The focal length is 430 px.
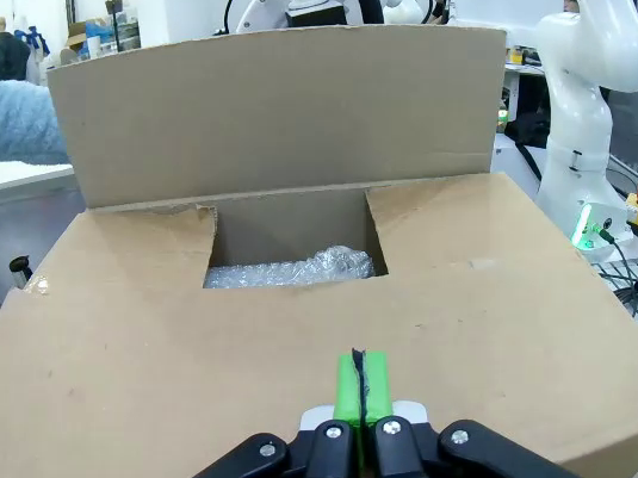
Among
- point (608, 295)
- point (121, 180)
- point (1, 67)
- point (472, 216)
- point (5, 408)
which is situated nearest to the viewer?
point (5, 408)

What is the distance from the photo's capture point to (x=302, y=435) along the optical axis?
0.344 feet

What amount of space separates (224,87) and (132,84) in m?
0.068

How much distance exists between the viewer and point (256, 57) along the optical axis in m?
0.277

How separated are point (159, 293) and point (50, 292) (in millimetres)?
84

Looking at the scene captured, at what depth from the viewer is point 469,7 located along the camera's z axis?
6.394 feet

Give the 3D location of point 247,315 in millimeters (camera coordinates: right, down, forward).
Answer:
(-35, 37, 207)

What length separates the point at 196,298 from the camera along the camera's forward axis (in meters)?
0.220

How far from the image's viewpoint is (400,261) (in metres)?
0.246

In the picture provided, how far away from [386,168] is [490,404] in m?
0.218

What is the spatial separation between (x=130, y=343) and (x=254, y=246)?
0.173 metres

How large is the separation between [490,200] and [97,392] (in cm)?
27.9

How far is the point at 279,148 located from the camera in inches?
12.50

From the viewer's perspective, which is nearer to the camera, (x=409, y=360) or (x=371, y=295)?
(x=409, y=360)

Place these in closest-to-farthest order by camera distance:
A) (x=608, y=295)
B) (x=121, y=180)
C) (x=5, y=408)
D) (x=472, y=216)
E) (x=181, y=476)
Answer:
1. (x=181, y=476)
2. (x=5, y=408)
3. (x=608, y=295)
4. (x=472, y=216)
5. (x=121, y=180)

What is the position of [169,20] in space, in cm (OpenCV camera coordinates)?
(-123.8, -181.1, 312.2)

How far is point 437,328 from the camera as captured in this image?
19.1 centimetres

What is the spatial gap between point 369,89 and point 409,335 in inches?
7.25

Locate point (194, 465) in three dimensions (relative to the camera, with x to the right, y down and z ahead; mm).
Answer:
(-45, 81, 136)

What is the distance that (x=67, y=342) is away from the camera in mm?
191

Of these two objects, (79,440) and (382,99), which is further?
(382,99)

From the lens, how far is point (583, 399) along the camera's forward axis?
0.144 metres

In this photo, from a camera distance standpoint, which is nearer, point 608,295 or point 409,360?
point 409,360
